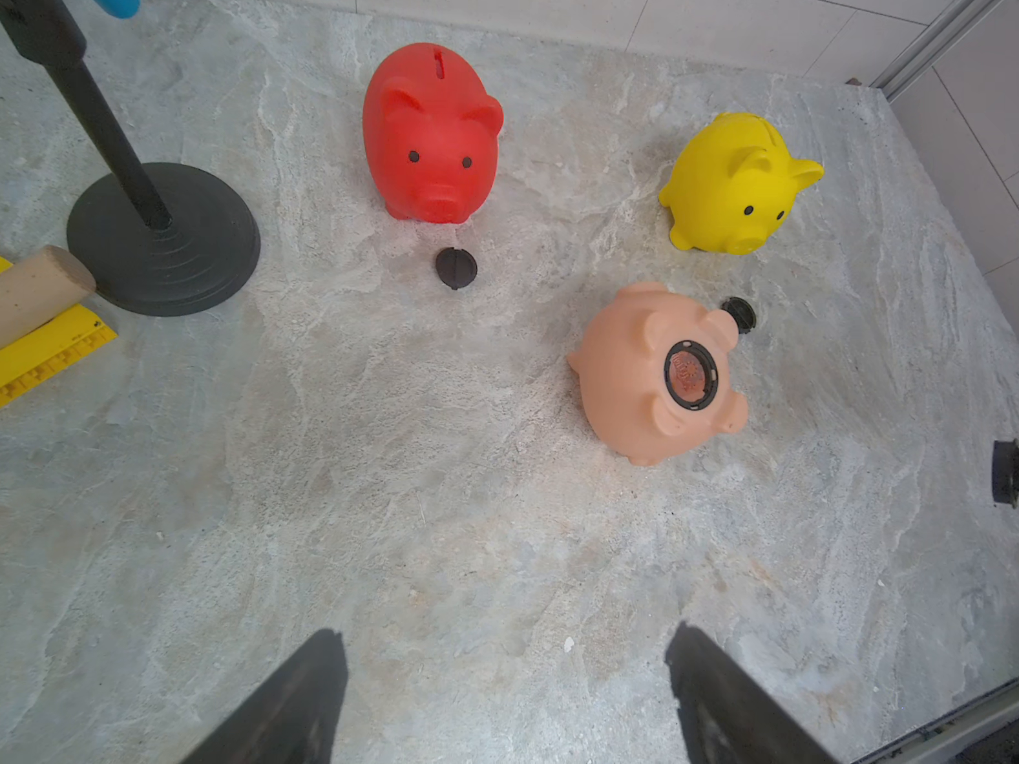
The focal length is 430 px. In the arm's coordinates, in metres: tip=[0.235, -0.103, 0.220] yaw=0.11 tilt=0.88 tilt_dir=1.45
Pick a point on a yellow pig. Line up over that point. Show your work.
Yellow pig: at (734, 184)
Where the gripper would land: (425, 603)
Gap right in the image ≈ 0.233 m
Gap up in the image ≈ 0.311 m
Image right, in the arm's axes = (cos(yaw), sin(yaw)) = (cos(0.11), sin(0.11)) = (0.994, 0.110)
Image up, in the arm's axes = (-sin(yaw), cos(yaw)) = (-0.110, 0.994)
Move = gap right × image right + gap up × image up = 0.233 × (0.994, 0.110) + 0.311 × (-0.110, 0.994) = (0.197, 0.335) m
Goal = tip + move = (0.235, -0.103) + (0.197, 0.335) = (0.432, 0.232) m
Distance to move = √(0.197² + 0.335²) = 0.389 m
Lined up already (within 0.02 m)? 0.389 ≥ 0.02, so no
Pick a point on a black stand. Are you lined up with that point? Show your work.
Black stand: at (161, 232)
Where the gripper would land: (425, 603)
Gap right in the image ≈ -0.193 m
Gap up in the image ≈ 0.217 m
Image right, in the arm's axes = (cos(yaw), sin(yaw)) = (cos(0.11), sin(0.11)) = (0.994, 0.110)
Image up, in the arm's axes = (-sin(yaw), cos(yaw)) = (-0.110, 0.994)
Move = gap right × image right + gap up × image up = -0.193 × (0.994, 0.110) + 0.217 × (-0.110, 0.994) = (-0.216, 0.194) m
Goal = tip + move = (0.235, -0.103) + (-0.216, 0.194) = (0.019, 0.091) m
Distance to move = √((-0.216)² + 0.194²) = 0.290 m
Lined up (within 0.02 m)? 0.290 ≥ 0.02, so no
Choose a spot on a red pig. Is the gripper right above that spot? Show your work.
Red pig: at (433, 119)
Where the gripper would land: (425, 603)
Gap right in the image ≈ -0.025 m
Gap up in the image ≈ 0.285 m
Image right, in the arm's axes = (cos(yaw), sin(yaw)) = (cos(0.11), sin(0.11)) = (0.994, 0.110)
Image up, in the arm's axes = (-sin(yaw), cos(yaw)) = (-0.110, 0.994)
Move = gap right × image right + gap up × image up = -0.025 × (0.994, 0.110) + 0.285 × (-0.110, 0.994) = (-0.056, 0.281) m
Goal = tip + move = (0.235, -0.103) + (-0.056, 0.281) = (0.179, 0.178) m
Distance to move = √((-0.056)² + 0.281²) = 0.287 m
Lined up (within 0.02 m)? 0.287 ≥ 0.02, so no
